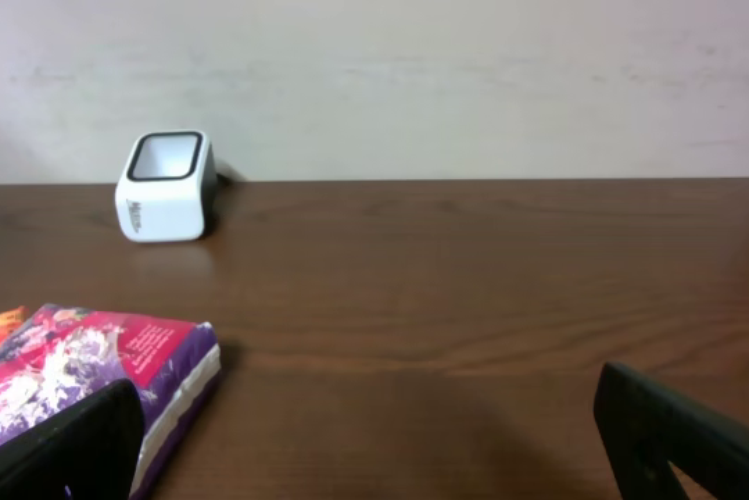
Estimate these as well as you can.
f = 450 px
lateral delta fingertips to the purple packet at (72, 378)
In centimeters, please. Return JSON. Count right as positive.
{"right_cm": -14.7}
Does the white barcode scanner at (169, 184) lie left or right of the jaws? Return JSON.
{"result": "left"}
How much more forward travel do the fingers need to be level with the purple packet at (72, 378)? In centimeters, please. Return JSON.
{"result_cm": 10.8}
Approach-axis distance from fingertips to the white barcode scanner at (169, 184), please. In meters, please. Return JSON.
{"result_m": 0.371}
